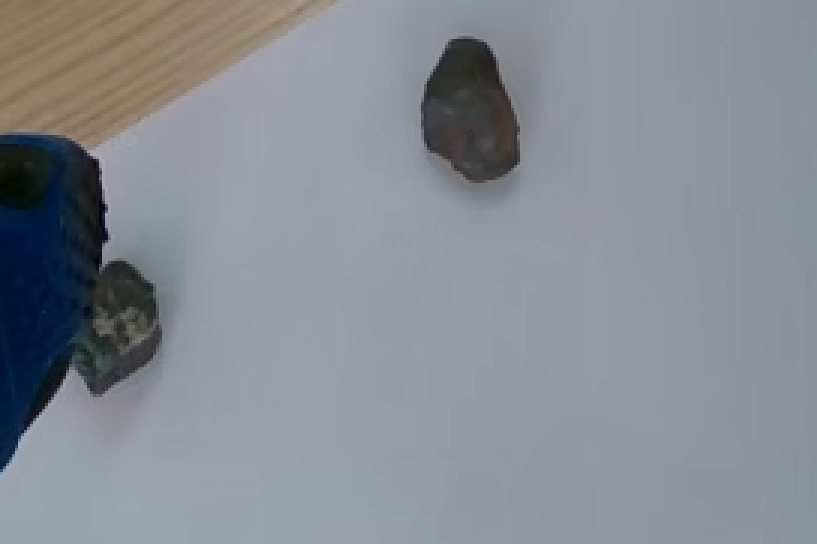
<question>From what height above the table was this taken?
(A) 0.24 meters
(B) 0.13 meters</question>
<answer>A</answer>
